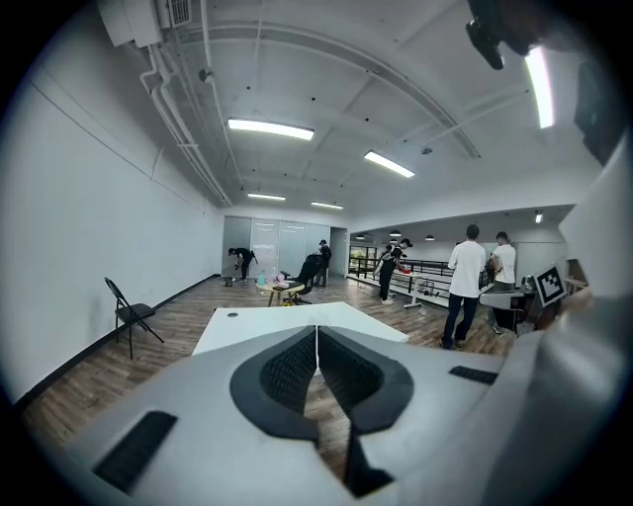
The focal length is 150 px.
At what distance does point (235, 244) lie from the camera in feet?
17.21

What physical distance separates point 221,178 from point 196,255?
8.649 ft

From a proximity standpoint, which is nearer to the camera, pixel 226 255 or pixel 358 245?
pixel 226 255

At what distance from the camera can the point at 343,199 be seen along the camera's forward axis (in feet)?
20.75

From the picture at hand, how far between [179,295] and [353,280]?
5.92 meters

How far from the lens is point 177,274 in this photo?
251.1cm

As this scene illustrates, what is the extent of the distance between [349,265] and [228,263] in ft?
16.23

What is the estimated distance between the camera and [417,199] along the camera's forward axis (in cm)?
345.3

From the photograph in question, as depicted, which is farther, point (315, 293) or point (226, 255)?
point (226, 255)

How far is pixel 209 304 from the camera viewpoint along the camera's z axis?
8.067 feet

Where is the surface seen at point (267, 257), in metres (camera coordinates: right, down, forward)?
(-1.862, 0.170, 5.640)

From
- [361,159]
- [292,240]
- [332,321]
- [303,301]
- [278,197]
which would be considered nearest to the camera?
[332,321]

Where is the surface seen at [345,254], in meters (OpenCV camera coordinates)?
(1.303, 0.061, 6.376)

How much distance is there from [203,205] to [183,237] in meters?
1.40

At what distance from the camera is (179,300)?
2310 millimetres

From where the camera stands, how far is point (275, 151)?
3450 mm

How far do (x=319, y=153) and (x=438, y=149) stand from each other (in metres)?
2.89

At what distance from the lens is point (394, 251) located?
10.298 ft

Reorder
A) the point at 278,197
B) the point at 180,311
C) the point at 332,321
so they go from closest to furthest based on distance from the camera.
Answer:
the point at 332,321 < the point at 180,311 < the point at 278,197

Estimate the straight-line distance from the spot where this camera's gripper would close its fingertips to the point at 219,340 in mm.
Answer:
637

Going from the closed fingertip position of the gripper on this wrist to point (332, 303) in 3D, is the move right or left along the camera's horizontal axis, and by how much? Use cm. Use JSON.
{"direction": "right", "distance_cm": 12.3}

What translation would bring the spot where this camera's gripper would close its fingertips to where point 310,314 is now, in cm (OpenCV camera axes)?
(-4.2, 32.9, 77.3)

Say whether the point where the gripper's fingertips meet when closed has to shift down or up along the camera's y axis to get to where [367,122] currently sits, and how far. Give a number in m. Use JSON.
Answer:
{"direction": "up", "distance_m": 2.583}

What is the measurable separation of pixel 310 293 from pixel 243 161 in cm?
432.2

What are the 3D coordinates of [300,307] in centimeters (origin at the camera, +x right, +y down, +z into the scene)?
(-10.4, 37.4, 98.0)

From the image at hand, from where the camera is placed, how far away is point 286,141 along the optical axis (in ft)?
10.01
